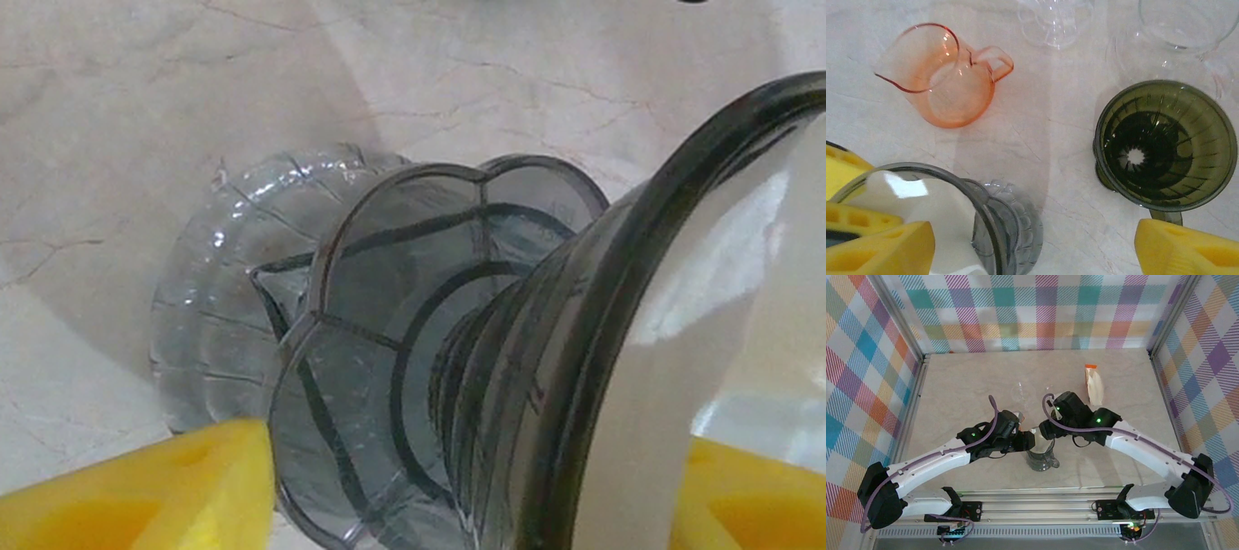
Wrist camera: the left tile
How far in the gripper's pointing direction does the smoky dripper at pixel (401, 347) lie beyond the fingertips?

0.037 meters

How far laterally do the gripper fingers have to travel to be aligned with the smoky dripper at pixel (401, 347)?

0.005 meters left

